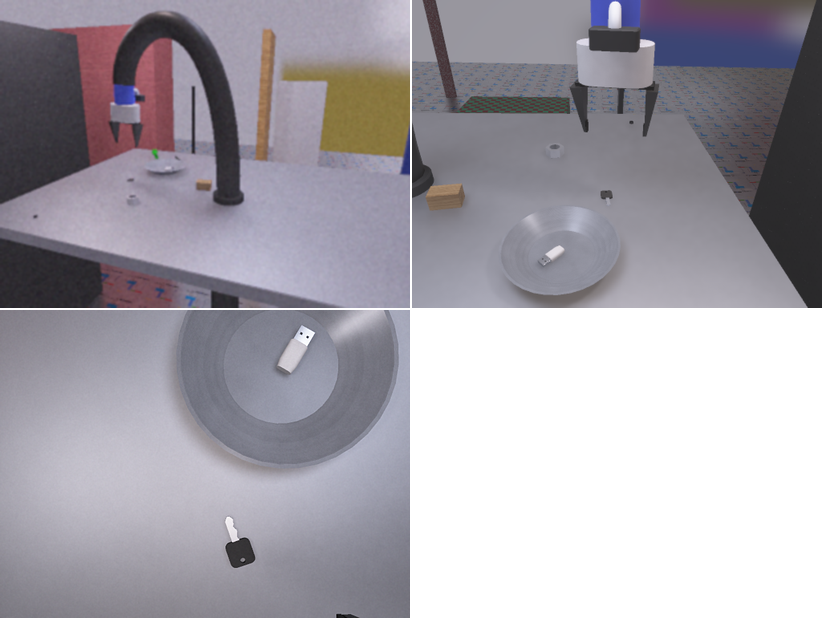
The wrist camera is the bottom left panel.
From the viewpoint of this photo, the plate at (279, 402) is 24.7 centimetres away.
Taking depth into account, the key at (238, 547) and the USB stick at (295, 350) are 15.2 centimetres apart.
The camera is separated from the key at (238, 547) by 24.9 centimetres.
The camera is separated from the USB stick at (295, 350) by 23.8 centimetres.
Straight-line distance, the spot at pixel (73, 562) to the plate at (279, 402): 20.3 centimetres.
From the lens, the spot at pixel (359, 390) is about 23.7 centimetres away.
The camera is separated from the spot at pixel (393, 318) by 24.8 centimetres.
